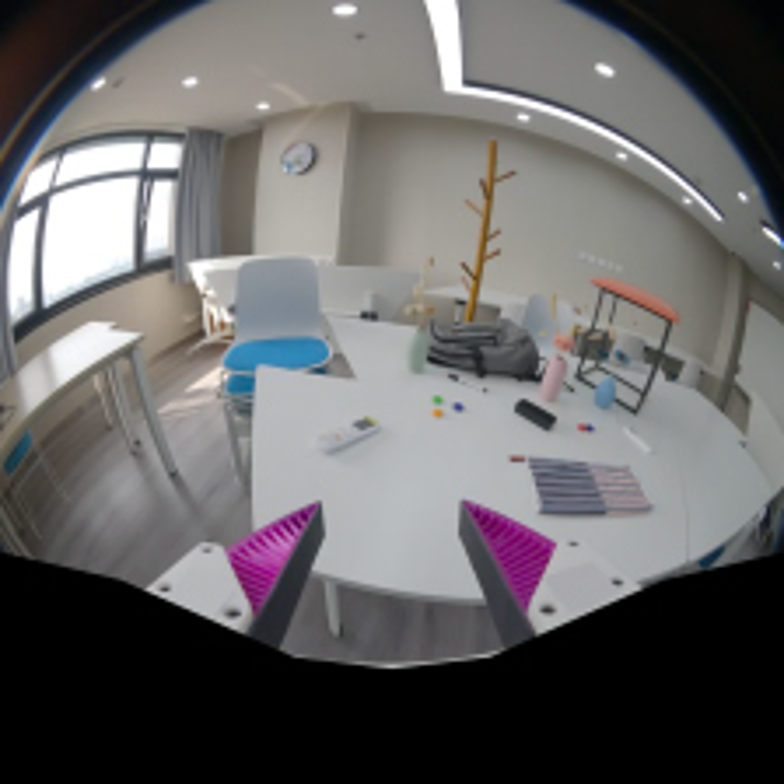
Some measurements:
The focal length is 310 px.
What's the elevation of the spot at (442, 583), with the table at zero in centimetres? The spot at (442, 583) is 0.0 cm above the table.
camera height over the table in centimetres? The camera is 43.9 cm above the table.
